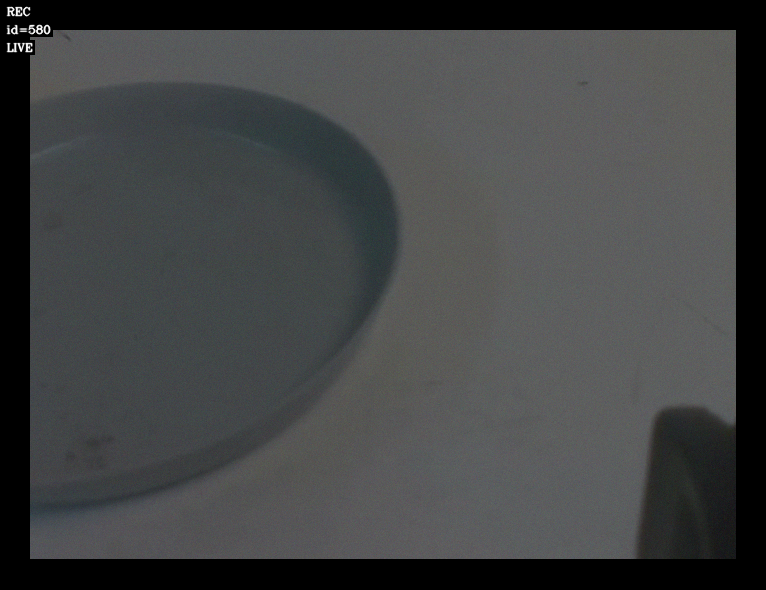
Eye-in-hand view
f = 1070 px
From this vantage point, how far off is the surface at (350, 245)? The depth is 13.5 in.
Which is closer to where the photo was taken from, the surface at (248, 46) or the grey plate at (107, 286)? the grey plate at (107, 286)
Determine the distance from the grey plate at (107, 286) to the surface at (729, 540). Around 10.8 in.
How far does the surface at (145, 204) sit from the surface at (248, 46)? Approximately 4.3 in.
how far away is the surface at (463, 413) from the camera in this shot 11.7 in or so.
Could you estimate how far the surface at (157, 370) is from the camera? 12.2 in.
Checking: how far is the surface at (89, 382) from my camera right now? It's 12.1 in away.
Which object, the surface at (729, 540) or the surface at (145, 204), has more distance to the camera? The farther one is the surface at (145, 204).
